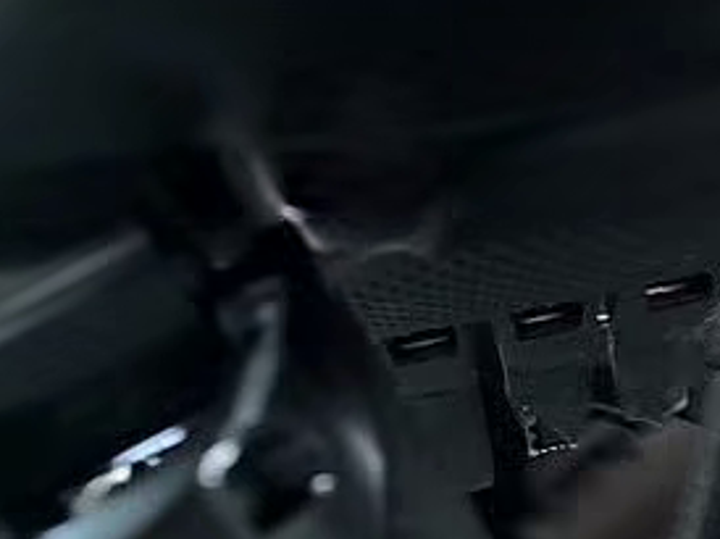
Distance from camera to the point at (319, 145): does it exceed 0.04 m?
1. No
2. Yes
2. Yes
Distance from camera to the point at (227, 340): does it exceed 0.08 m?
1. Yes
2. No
2. No
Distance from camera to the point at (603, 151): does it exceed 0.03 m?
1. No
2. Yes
2. Yes
